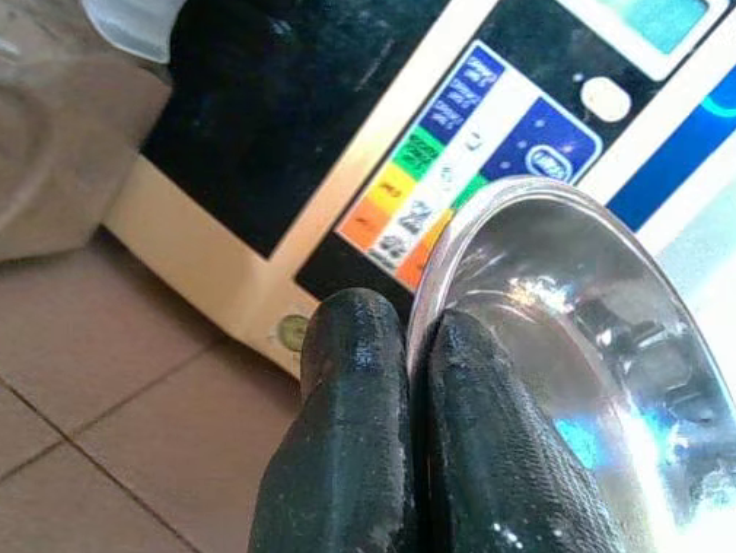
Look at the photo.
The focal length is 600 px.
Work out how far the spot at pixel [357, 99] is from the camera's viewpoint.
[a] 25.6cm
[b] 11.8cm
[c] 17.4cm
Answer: a
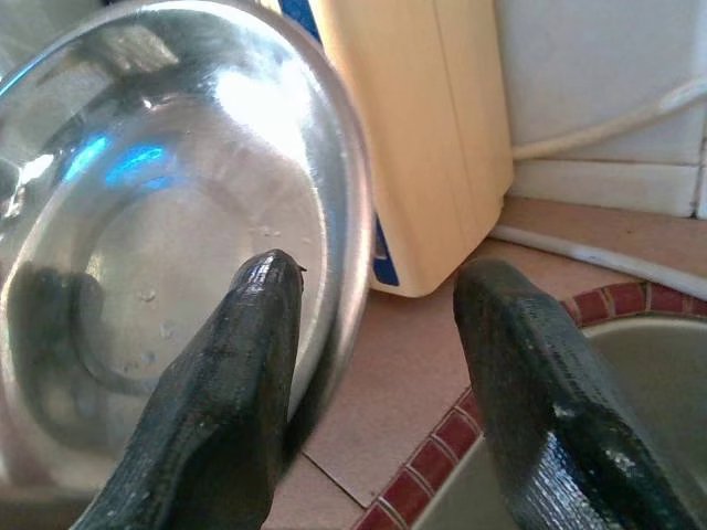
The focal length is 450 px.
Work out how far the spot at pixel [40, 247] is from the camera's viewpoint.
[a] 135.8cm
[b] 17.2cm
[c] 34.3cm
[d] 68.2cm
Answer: b
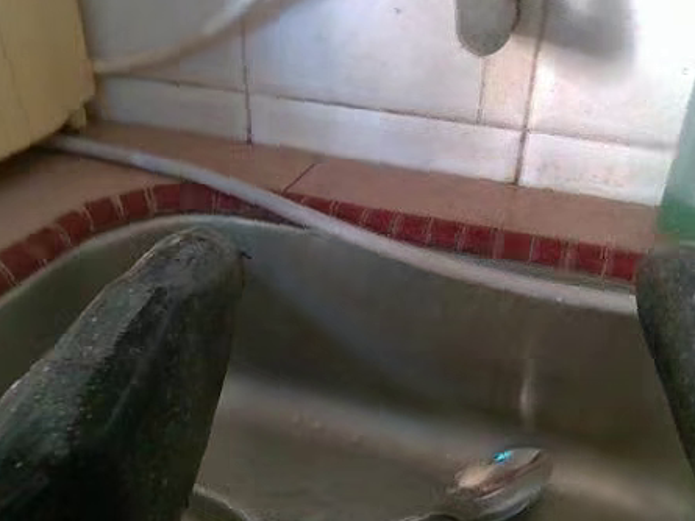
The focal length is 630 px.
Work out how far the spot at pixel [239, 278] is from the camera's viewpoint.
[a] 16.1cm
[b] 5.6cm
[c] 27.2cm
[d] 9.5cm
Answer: d
